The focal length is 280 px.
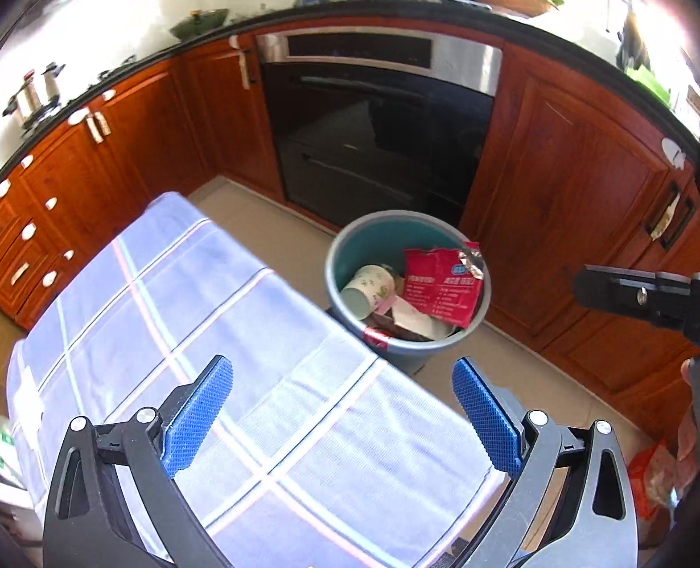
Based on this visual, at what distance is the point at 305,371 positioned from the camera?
0.23 m

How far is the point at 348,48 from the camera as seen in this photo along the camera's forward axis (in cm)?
38.8

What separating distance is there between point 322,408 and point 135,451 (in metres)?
0.18

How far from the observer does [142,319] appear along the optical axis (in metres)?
0.26

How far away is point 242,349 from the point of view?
244 millimetres

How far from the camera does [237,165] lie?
97.6 centimetres

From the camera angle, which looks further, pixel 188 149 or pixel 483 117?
pixel 188 149

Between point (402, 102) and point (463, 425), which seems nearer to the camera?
point (463, 425)

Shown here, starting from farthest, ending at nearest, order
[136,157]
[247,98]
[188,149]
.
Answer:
[188,149] > [136,157] > [247,98]

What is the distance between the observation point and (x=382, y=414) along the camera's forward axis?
208mm

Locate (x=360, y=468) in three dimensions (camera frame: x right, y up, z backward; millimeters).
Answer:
(9, -147, -182)

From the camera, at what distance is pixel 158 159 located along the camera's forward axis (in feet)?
2.77

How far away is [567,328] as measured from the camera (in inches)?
19.71

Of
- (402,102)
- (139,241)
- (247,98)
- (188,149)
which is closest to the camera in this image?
(139,241)

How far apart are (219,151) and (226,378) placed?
47.06 inches

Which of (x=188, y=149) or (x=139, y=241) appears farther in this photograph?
(x=188, y=149)

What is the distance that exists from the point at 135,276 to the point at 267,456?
301 millimetres

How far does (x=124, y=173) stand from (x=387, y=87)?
3.312ft

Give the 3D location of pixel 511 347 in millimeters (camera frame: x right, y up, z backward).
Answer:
(475, -187, -692)

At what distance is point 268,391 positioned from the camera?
220 millimetres

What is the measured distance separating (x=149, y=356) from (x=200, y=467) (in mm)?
135

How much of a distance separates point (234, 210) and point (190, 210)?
761 mm

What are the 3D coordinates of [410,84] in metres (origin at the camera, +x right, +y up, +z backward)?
(0.111, 0.353, -0.383)
